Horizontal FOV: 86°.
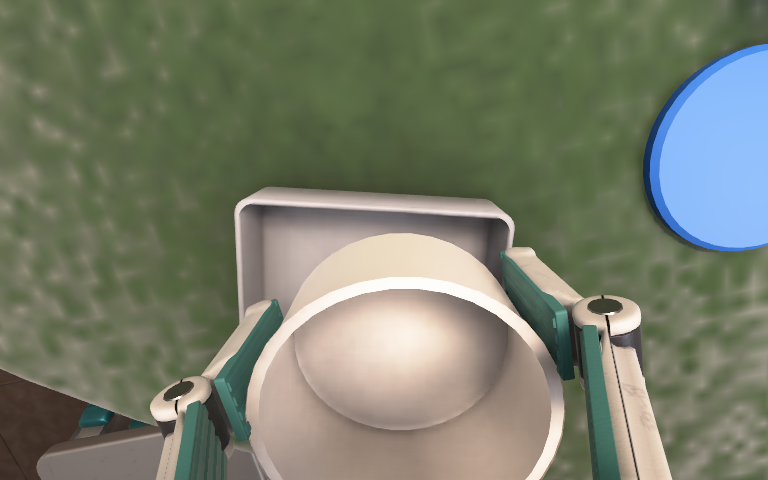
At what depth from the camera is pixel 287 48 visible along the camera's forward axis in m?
0.207

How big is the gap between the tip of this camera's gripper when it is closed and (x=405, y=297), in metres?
0.013

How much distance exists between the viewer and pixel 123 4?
20.2 cm

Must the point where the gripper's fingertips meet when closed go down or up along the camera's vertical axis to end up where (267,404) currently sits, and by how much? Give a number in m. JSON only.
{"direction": "down", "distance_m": 0.027}

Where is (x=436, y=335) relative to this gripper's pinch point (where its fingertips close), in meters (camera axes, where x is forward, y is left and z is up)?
(0.015, -0.020, -0.012)

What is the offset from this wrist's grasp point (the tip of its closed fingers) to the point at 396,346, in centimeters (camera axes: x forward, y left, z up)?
(1.6, -0.2, -1.7)

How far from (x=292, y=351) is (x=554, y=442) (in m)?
0.108

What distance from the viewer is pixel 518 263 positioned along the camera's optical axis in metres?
0.158

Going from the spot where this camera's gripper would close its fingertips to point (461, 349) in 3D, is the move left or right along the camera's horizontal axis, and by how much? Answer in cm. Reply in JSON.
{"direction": "right", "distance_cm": 3.1}

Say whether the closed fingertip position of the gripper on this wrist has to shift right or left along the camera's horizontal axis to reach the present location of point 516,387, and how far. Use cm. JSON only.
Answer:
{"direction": "right", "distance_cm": 5.0}

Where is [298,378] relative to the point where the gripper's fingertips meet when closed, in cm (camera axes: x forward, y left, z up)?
(1.4, 4.1, -3.1)

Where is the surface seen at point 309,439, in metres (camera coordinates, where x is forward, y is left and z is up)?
(0.168, 0.030, -0.081)

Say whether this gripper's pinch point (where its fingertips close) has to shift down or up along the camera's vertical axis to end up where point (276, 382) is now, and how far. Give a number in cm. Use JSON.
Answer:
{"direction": "down", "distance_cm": 2.3}

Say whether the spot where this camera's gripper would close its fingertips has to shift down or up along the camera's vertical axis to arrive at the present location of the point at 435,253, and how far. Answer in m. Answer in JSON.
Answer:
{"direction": "up", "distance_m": 0.025}

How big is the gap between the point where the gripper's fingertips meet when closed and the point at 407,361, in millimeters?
32

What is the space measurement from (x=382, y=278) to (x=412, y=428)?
0.110 meters

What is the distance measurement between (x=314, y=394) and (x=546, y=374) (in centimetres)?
10.7

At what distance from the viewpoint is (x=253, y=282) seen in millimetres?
218

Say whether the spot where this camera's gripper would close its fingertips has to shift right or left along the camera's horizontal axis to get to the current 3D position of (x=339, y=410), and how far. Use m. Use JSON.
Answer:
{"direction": "left", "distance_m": 0.024}

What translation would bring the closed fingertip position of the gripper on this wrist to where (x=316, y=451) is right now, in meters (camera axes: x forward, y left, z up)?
(-0.003, 0.030, -0.055)
